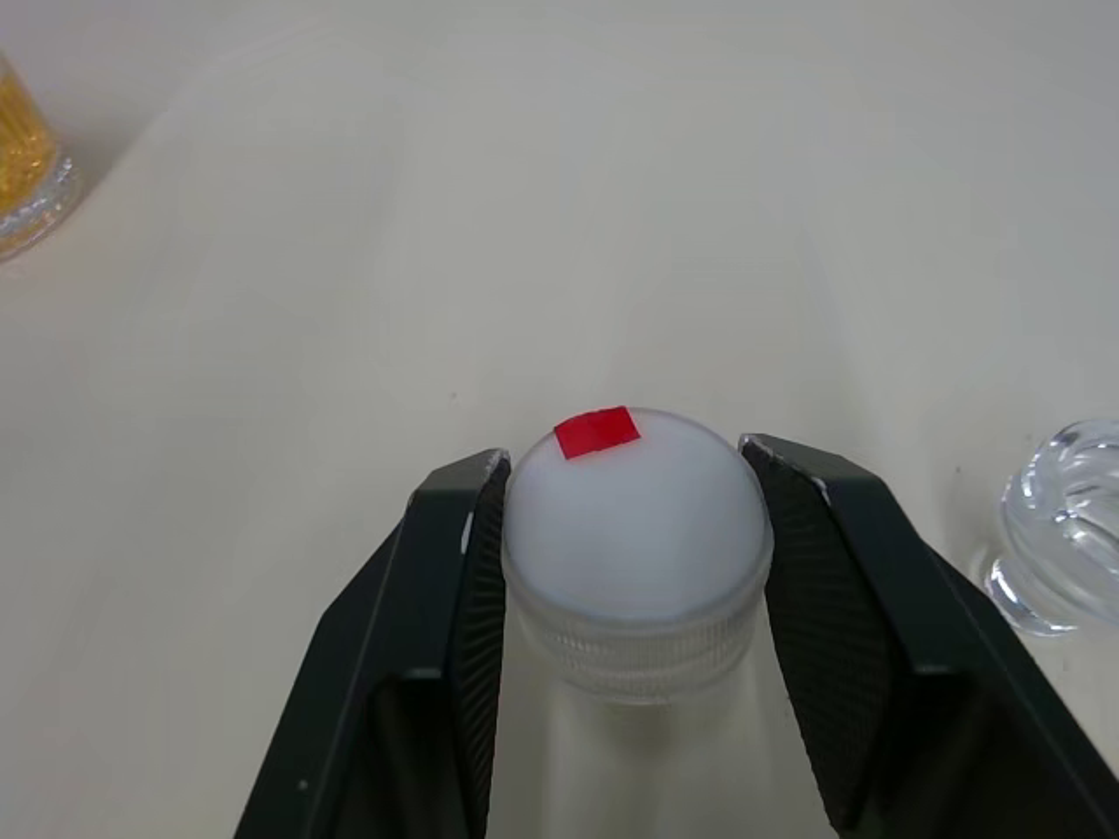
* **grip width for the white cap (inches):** 1.2
